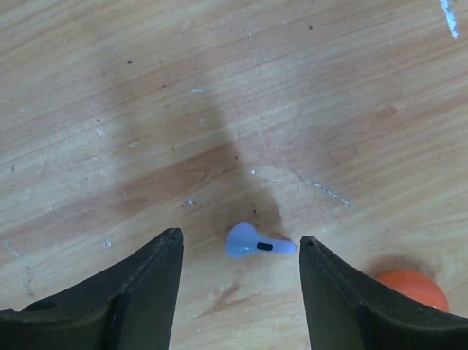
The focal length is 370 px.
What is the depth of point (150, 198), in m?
0.15
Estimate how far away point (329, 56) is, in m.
0.15
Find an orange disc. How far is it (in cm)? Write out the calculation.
Position in the image: (416, 286)
Edge pixels: (388, 272), (447, 301)
Size in pixels = √((447 - 388)² + (301 - 272)²) = 66 px
True size ≈ 3.1 cm
Depth = focal length × true size / size in pixels = 370 × 3.1 / 66 = 17.4 cm
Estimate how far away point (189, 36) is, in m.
0.14
